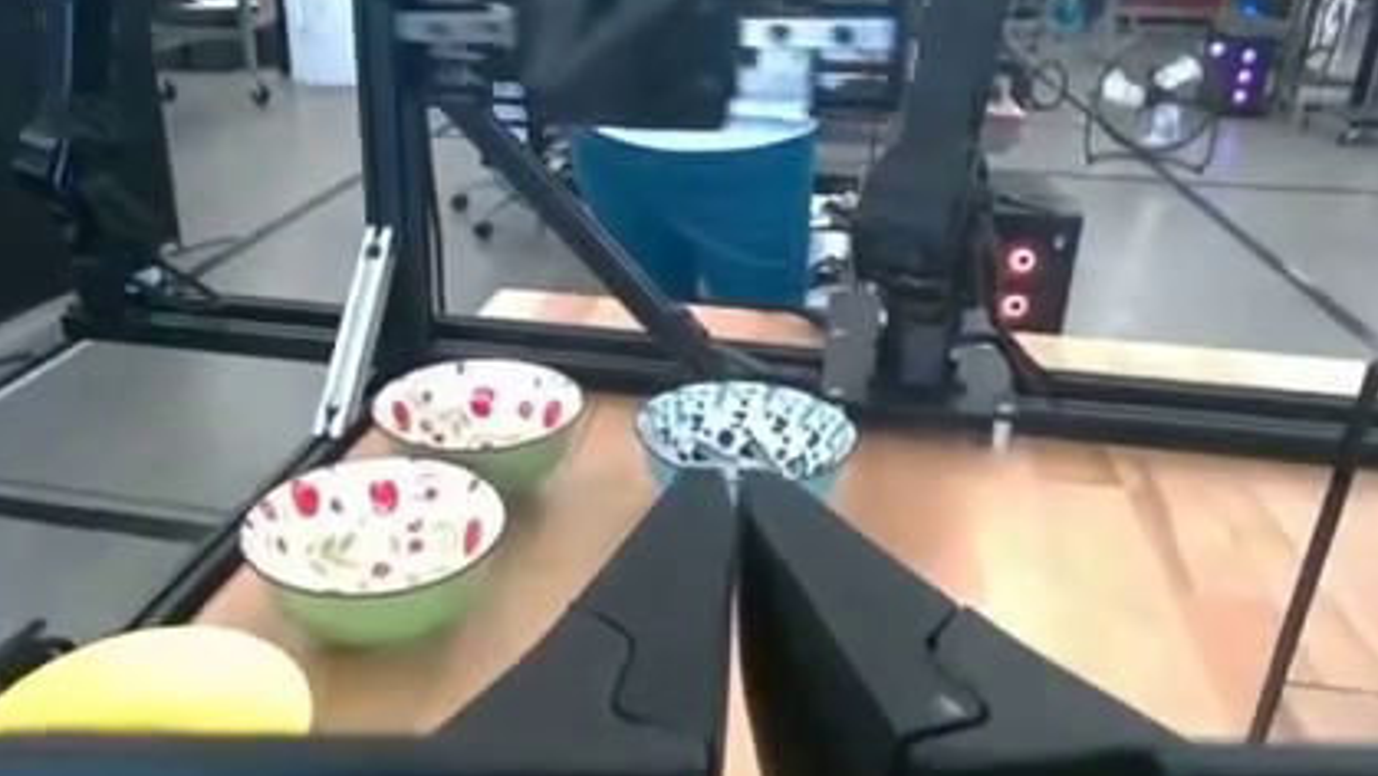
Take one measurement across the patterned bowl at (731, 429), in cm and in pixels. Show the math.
Real span ≈ 12.5 cm
Edges: (635, 427), (855, 445)
Span in the image = √((855 − 635)² + (445 − 427)²) = 221 px
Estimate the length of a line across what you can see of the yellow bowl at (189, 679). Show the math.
Real span ≈ 10.2 cm
Edges: (17, 682), (303, 679)
Span in the image = √((303 − 17)² + (682 − 679)²) = 286 px
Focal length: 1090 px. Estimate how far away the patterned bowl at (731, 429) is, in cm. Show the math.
Distance from the camera = focal length × real span / span in the image = 1090 × 12.5 / 221 = 61.7 cm
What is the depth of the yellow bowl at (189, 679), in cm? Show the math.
Distance from the camera = focal length × real span / span in the image = 1090 × 10.2 / 286 = 38.9 cm
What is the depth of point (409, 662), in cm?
49.1
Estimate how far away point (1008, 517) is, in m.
0.626
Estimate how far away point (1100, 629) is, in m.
0.522
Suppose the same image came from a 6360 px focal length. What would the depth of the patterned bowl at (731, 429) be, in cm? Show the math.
Distance from the camera = focal length × real span / span in the image = 6360 × 12.5 / 221 = 359.7 cm
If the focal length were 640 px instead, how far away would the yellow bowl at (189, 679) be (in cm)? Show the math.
Distance from the camera = focal length × real span / span in the image = 640 × 10.2 / 286 = 22.8 cm
